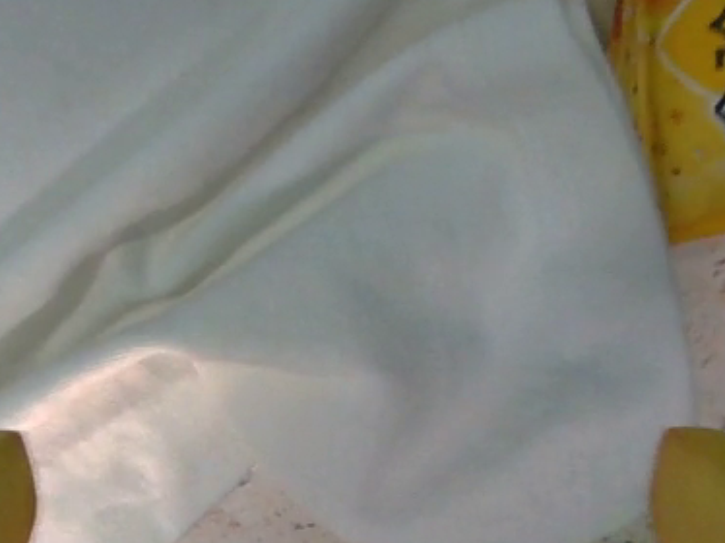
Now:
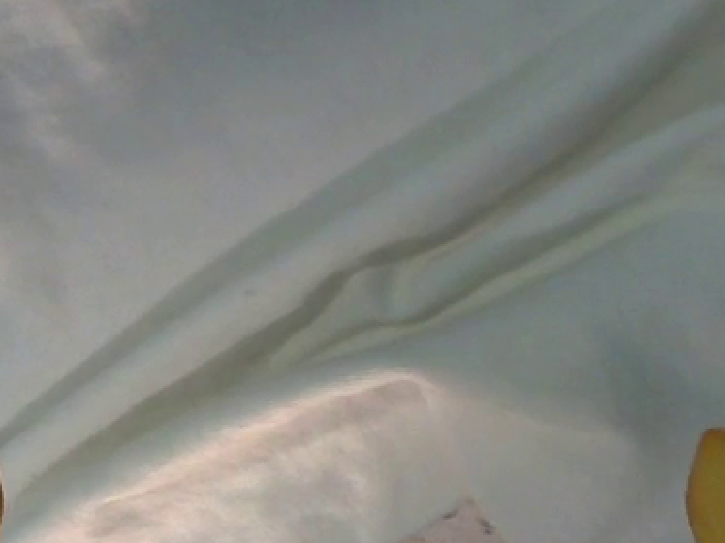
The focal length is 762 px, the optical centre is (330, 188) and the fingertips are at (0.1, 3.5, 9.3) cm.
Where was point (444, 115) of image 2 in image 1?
[175, 80]
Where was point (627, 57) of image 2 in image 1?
[340, 4]
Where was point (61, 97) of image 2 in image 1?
out of view
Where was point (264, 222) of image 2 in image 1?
[3, 213]
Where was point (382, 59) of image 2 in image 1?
[104, 29]
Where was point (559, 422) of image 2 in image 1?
[324, 372]
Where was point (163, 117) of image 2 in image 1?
out of view
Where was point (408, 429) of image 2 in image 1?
[187, 404]
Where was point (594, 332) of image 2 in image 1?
[339, 280]
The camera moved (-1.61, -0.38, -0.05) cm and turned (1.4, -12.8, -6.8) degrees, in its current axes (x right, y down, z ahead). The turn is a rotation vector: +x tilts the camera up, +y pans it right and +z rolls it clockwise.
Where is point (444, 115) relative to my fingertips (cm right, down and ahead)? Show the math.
Same point in image 1: (175, 80)
Lens distortion: small
Corrected for the turn = (175, 80) rotated by (-1.4, 12.8, 6.8) degrees = (360, 94)
Disparity in x = 360 - 444 = -84 px
Pixels from centre = 360 - 330 = 30 px
Depth = (focal length * move right - pixels from centre * move ahead) / disparity = (762 * (-1.61) - 30 * (-0.05)) / (-84) = (-1226.82 - (-1.5)) / (-84) = -1225.32 / (-84) = 14.6 cm
Right of the camera = (x - centre x) * depth / focal length = (444 - 330) * 14.6 / 762 = 2.2 cm
Down from the camera = (y - centre y) * depth / focal length = (115 - 188) * 14.6 / 762 = -1.4 cm
From the fingertips = (right, down, depth) - fingertips = (2.2, -1.4, 14.6) - (0.1, 3.5, 9.3) = (2.1, -4.9, 5.3) cm
Would the fingertips close on that exact spot? no
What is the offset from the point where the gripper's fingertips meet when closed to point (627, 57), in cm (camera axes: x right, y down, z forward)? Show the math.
Same point in image 1: (340, 4)
Lens distortion: small
Corrected for the turn = (340, 4) rotated by (-1.4, 12.8, 6.8) degrees = (534, 31)
Disparity in x = 534 - 627 = -93 px
Pixels from centre = 534 - 330 = 204 px
Depth = (focal length * move right - pixels from centre * move ahead) / disparity = (762 * (-1.61) - 204 * (-0.05)) / (-93) = (-1226.82 - (-10.2)) / (-93) = -1216.62 / (-93) = 13.1 cm
Right of the camera = (x - centre x) * depth / focal length = (627 - 330) * 13.1 / 762 = 5.1 cm
Down from the camera = (y - centre y) * depth / focal length = (57 - 188) * 13.1 / 762 = -2.3 cm
From the fingertips = (right, down, depth) - fingertips = (5.1, -2.3, 13.1) - (0.1, 3.5, 9.3) = (5.0, -5.8, 3.8) cm
Would the fingertips close on that exact spot? no
